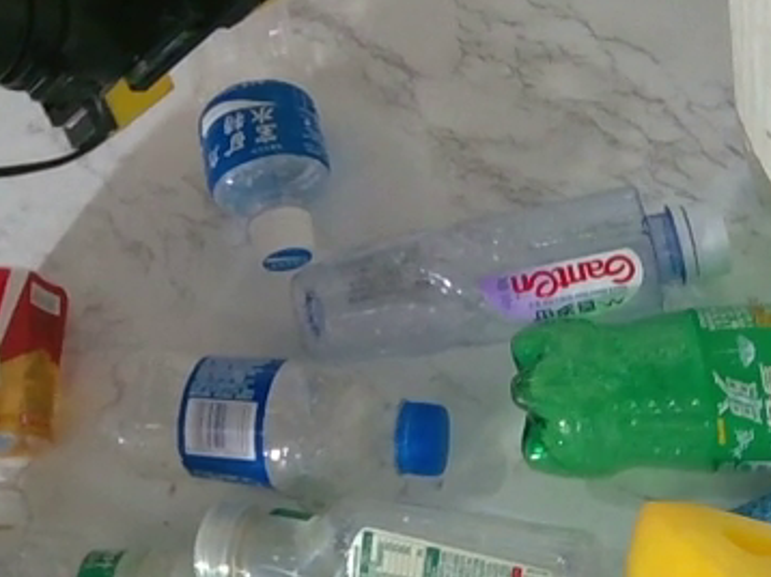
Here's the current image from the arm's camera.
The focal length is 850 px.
Q: Is 0.1 metres more than the distance from the fingertips to the green bottle near 729,384?
A: No.
Q: fingers to the blue-capped bottle near 287,427 how far
Answer in metres.
A: 0.270 metres away.
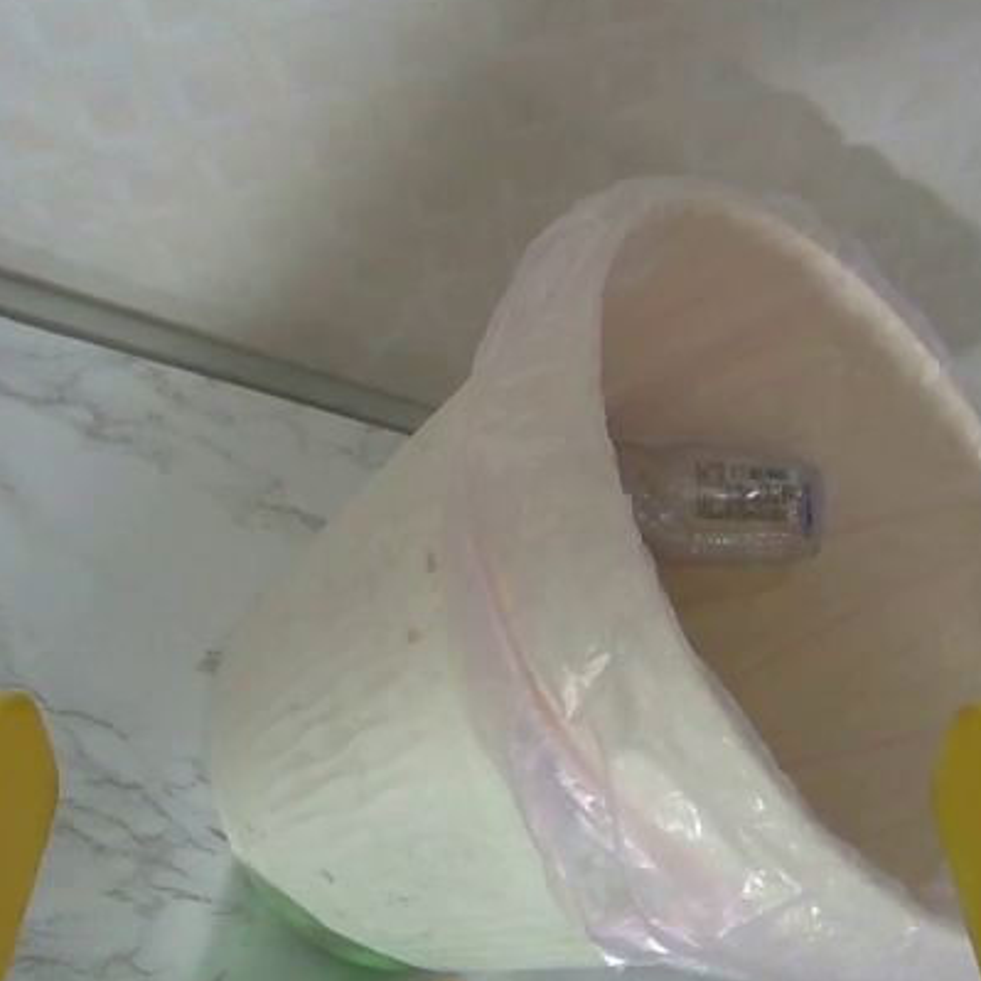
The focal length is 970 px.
Q: Is 0.4 metres more than the distance from the fingertips to the bin near 414,728?
A: Yes.
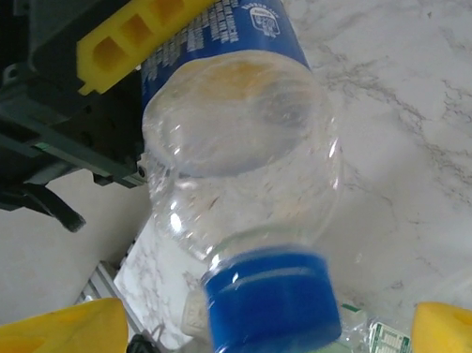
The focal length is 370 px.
Q: Is 0.02 metres more than the distance from the fingertips to the blue cap near 267,301?
A: Yes.
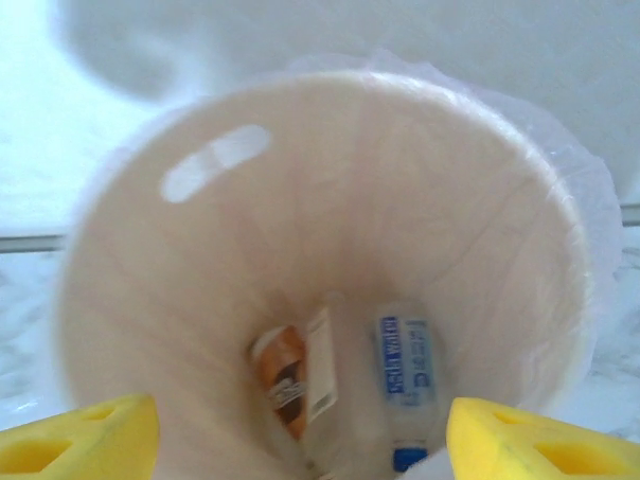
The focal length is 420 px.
Q: Is 0.2 metres more than the distance from the fingertips to the orange-brown labelled bottle near 283,387?
A: No.
